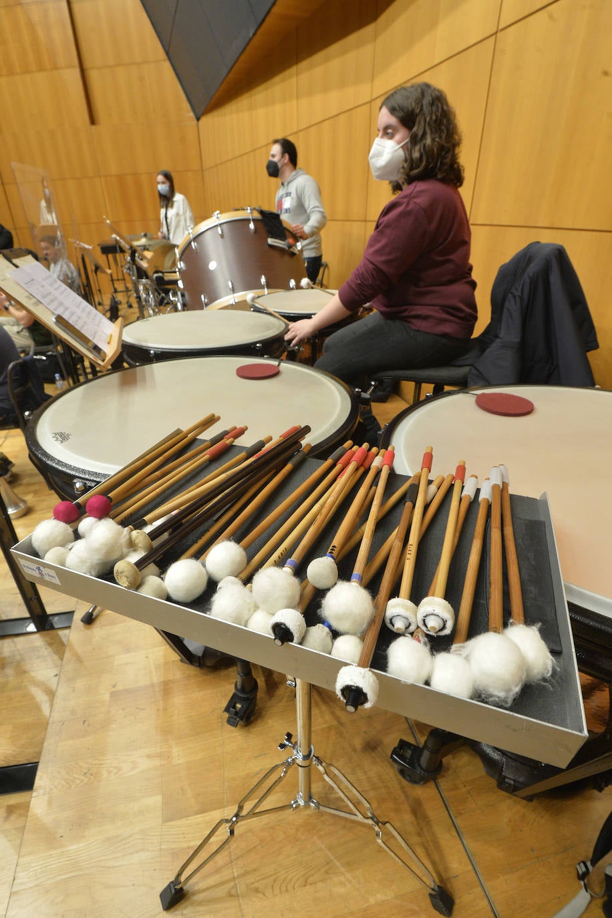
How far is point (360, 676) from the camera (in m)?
0.39
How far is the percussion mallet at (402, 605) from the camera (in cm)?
46.9
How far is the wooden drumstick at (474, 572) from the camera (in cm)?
50.0
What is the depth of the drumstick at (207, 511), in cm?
58.4
